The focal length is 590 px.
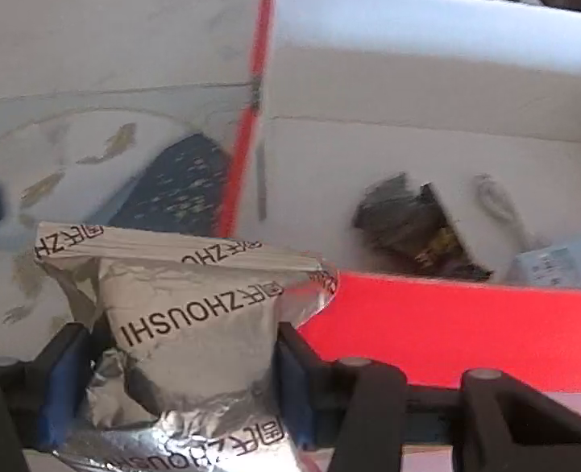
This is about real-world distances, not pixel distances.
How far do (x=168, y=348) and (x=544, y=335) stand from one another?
0.628ft

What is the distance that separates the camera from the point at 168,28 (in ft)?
1.704

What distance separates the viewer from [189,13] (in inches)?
21.01

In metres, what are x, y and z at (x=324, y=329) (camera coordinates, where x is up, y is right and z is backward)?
(-0.041, 0.016, -0.266)

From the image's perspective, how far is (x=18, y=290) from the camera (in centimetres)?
34.5

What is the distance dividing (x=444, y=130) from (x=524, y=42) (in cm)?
9.3

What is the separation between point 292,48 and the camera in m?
0.392

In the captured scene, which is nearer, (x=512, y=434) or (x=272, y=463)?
(x=512, y=434)

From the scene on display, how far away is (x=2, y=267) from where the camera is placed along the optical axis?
0.355 m

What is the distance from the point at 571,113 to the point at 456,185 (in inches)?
4.47

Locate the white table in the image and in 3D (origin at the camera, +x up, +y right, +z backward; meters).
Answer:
[73, 8], at (0.229, -0.212, -0.544)

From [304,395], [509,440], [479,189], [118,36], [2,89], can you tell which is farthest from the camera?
[118,36]

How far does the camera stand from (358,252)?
1.208 feet

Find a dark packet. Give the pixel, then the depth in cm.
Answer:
(416, 229), 32.8 cm

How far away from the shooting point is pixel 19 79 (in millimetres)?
475

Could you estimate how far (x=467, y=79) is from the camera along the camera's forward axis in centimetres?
40.1

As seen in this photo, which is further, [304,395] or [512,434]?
[304,395]

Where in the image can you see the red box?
(516, 330)

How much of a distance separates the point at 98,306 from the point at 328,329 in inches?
5.87

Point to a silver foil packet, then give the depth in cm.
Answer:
[194,330], 13.0 cm

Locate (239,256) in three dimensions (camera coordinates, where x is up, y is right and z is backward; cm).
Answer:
(-0.5, -1.2, -14.7)

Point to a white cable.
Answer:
(496, 201)

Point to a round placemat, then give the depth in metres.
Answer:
[12, 182], 0.400 metres
